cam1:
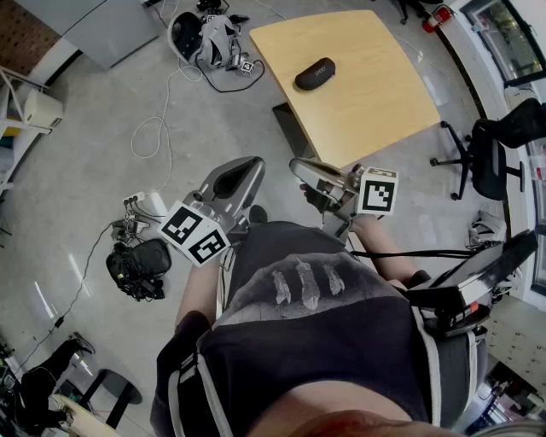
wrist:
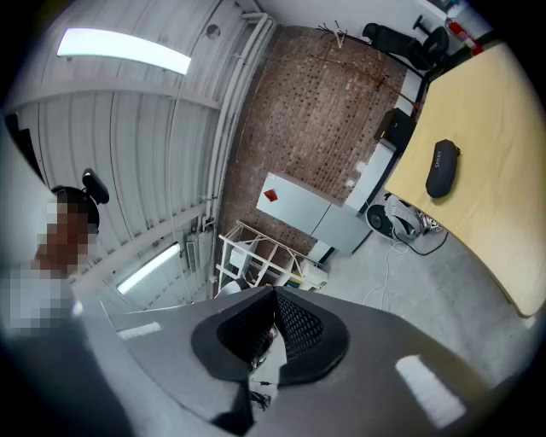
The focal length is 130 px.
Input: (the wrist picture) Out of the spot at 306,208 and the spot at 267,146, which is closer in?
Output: spot at 306,208
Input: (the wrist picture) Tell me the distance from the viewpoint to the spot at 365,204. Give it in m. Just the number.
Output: 1.74
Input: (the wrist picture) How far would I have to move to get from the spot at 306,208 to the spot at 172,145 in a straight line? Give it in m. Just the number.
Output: 1.95
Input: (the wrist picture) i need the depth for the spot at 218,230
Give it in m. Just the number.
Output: 3.02
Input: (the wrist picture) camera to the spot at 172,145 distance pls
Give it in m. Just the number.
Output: 1.31
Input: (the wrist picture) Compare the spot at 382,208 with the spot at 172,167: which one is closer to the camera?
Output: spot at 382,208
